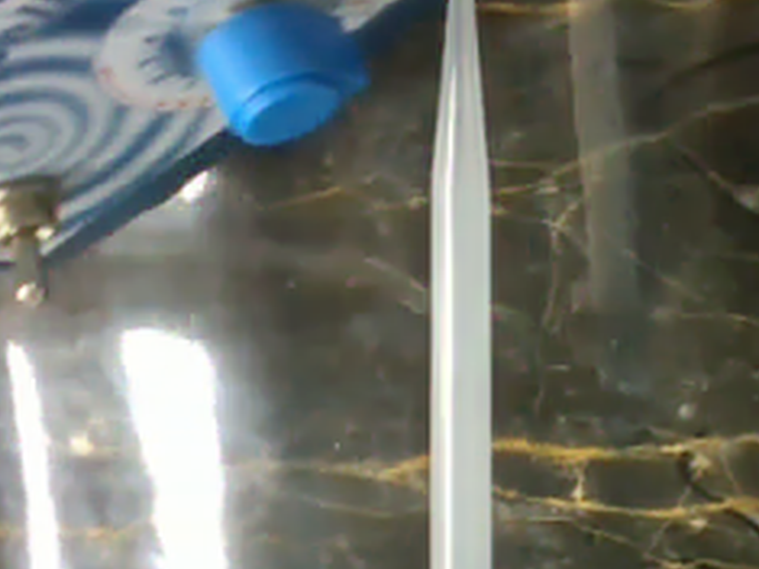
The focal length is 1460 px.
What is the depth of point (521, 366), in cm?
32.6
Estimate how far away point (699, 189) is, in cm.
30.0
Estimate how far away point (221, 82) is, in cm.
23.2
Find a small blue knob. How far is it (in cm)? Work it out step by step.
Pixel: (276, 56)
Endpoints: (249, 7), (317, 128)
Apparent span = √((317 − 249)² + (128 − 7)²) = 139 px
Physical span ≈ 2.2 cm
Distance from the camera = focal length × physical span ÷ apparent span = 1460 × 2.2 ÷ 139 = 23.1 cm
